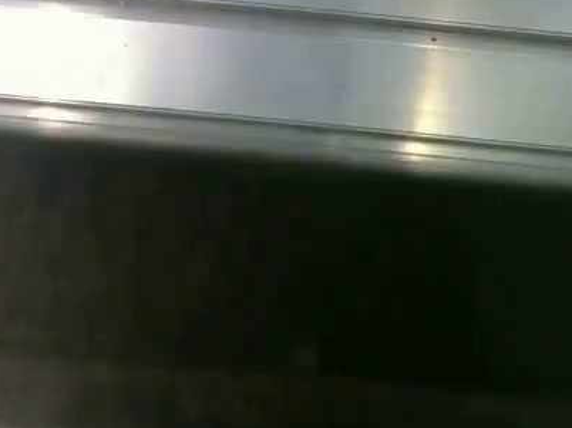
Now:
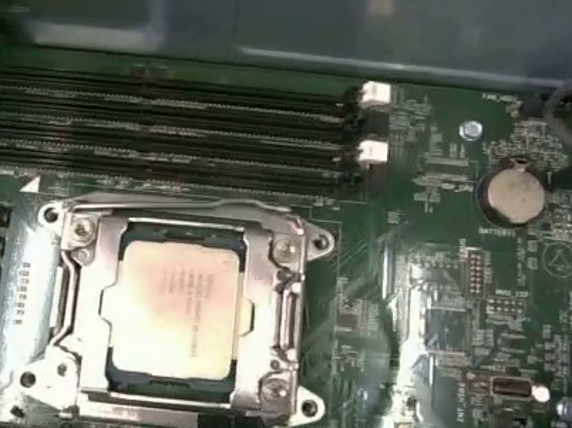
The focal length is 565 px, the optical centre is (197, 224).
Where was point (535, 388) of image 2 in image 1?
out of view
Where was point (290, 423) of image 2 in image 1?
out of view
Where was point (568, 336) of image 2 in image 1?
out of view
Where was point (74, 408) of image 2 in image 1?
out of view
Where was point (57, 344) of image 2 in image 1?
out of view
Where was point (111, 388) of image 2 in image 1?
out of view
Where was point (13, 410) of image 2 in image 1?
out of view
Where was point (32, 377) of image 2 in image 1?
out of view
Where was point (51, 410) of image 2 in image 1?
out of view
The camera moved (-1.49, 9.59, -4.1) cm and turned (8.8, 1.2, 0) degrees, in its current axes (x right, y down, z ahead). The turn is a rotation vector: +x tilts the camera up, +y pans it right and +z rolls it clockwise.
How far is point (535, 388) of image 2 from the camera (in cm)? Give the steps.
Match in image 1: out of view, so can't triangulate
Estimated depth ≈ 18.4 cm
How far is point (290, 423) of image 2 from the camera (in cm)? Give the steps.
Match in image 1: out of view, so can't triangulate
Estimated depth ≈ 18.7 cm
